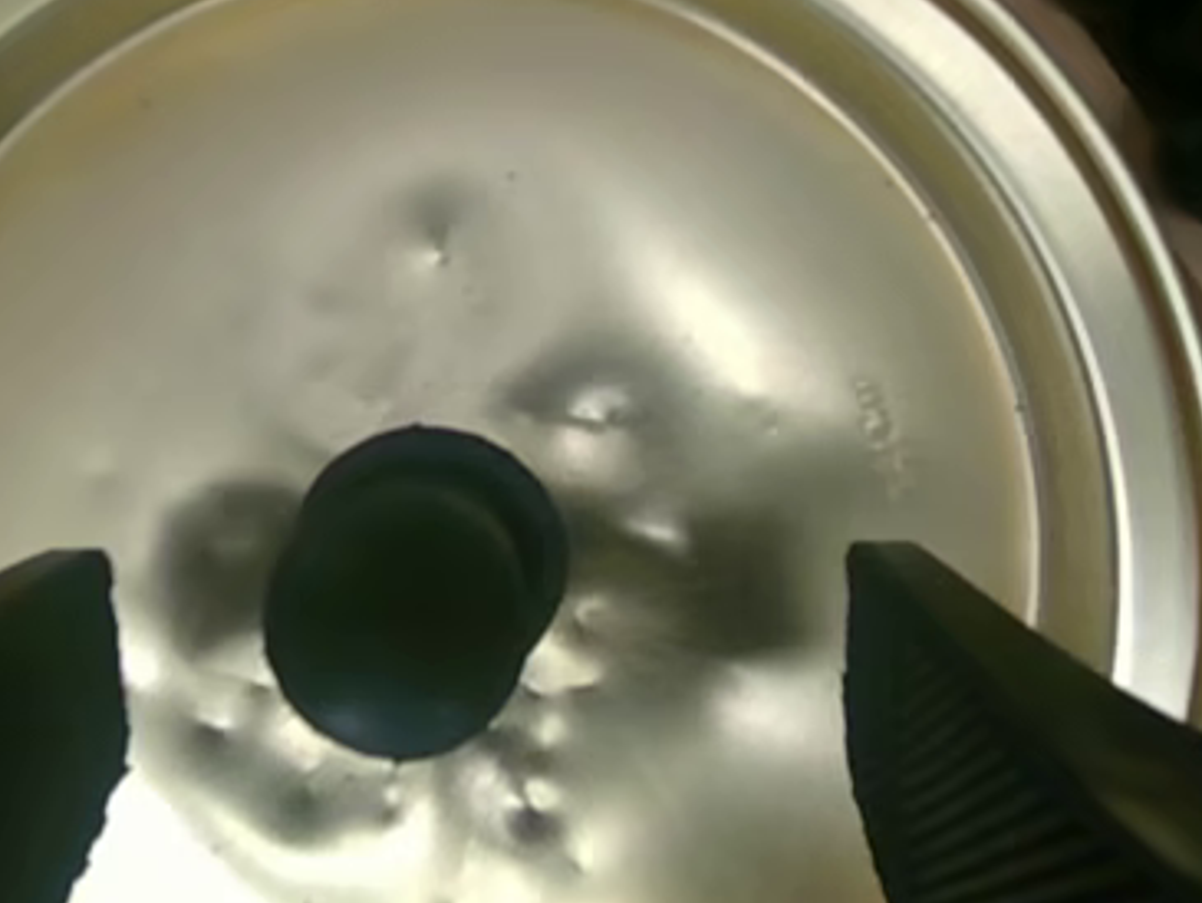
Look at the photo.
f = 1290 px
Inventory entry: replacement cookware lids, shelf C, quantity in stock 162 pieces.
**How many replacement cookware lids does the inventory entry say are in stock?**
The entry says 162 pieces are in stock.

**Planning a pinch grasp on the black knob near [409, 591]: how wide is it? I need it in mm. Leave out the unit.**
24

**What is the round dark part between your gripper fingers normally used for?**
It is normally used as a handle to grip and lift something.

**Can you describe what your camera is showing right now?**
A dented, shiny round metal lid with a black knob is seen from above, with two dark gripper fingers on either side.

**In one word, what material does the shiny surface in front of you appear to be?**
Metal

